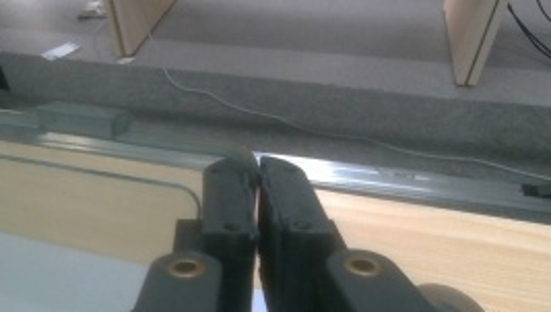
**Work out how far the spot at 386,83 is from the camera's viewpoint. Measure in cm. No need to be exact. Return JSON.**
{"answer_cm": 158}

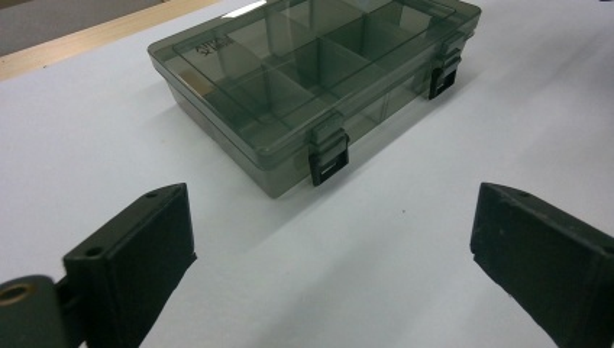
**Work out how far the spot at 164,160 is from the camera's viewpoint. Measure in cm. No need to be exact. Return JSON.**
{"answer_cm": 21}

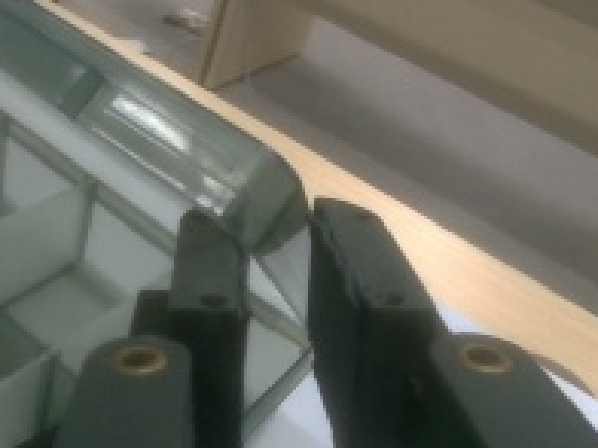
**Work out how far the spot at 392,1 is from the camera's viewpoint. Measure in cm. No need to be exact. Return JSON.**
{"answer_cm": 157}

